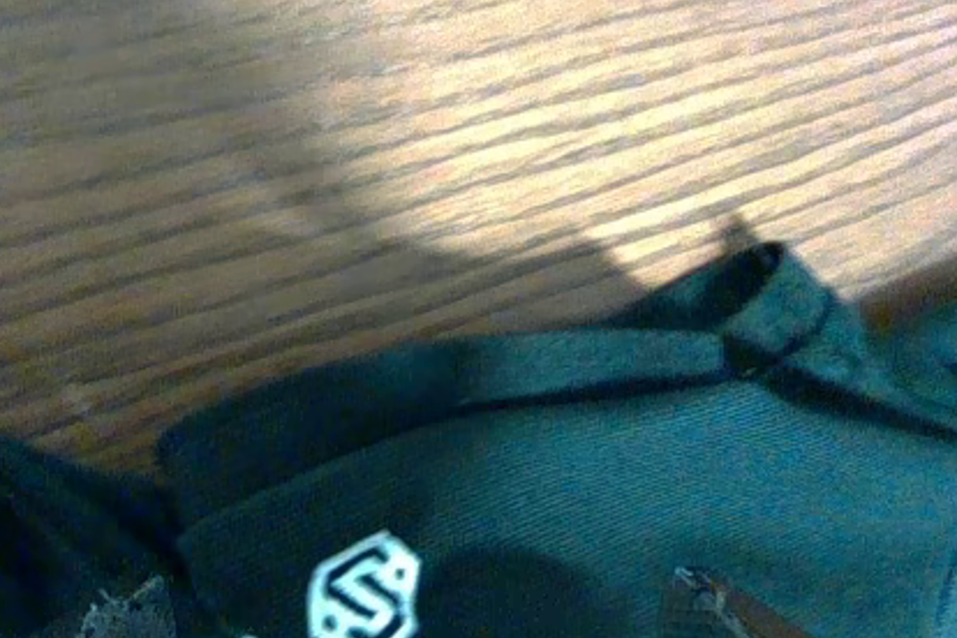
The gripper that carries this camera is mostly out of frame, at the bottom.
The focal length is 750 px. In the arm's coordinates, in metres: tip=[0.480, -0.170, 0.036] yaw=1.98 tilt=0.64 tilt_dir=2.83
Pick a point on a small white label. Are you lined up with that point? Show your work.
Small white label: at (364, 581)
Spot straight below the gripper: (351, 562)
Gap right in the image ≈ 0.002 m
Gap up in the image ≈ -0.003 m
Image right, in the arm's axes = (cos(yaw), sin(yaw)) = (cos(1.98), sin(1.98)) = (-0.398, 0.917)
Image up, in the arm's axes = (-sin(yaw), cos(yaw)) = (-0.917, -0.398)
Move = gap right × image right + gap up × image up = 0.002 × (-0.398, 0.917) + (-0.003) × (-0.917, -0.398) = (0.002, 0.003) m
Target = tip + move = (0.480, -0.170) + (0.002, 0.003) = (0.482, -0.167) m
Length of the move = √(0.002² + 0.003²) = 0.004 m
Lined up (within 0.02 m)? 0.004 < 0.02, so yes
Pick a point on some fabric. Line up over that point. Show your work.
Fabric: at (900, 477)
Spot straight below the gripper: (351, 562)
Gap right in the image ≈ 0.117 m
Gap up in the image ≈ 0.007 m
Image right, in the arm's axes = (cos(yaw), sin(yaw)) = (cos(1.98), sin(1.98)) = (-0.398, 0.917)
Image up, in the arm's axes = (-sin(yaw), cos(yaw)) = (-0.917, -0.398)
Move = gap right × image right + gap up × image up = 0.117 × (-0.398, 0.917) + 0.007 × (-0.917, -0.398) = (-0.053, 0.105) m
Target = tip + move = (0.480, -0.170) + (-0.053, 0.105) = (0.427, -0.065) m
Length of the move = √((-0.053)² + 0.105²) = 0.118 m
Already lined up (within 0.02 m)? 0.118 ≥ 0.02, so no
